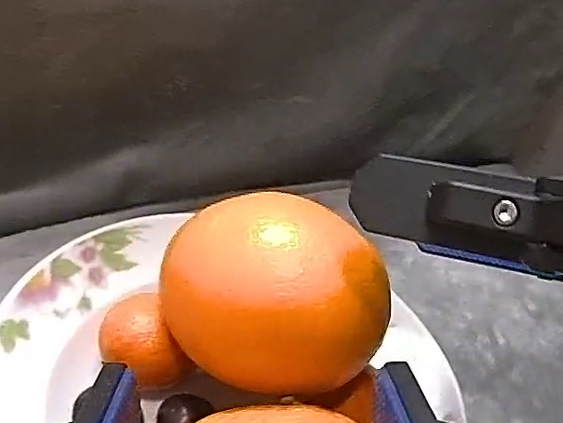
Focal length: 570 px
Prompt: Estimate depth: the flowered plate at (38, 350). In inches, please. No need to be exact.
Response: 7 inches

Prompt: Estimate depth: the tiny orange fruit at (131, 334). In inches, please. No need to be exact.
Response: 8 inches

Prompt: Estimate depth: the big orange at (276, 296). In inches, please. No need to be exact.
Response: 6 inches

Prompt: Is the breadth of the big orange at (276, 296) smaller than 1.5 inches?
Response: nope

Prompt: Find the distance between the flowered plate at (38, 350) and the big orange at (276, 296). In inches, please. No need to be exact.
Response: 4 inches

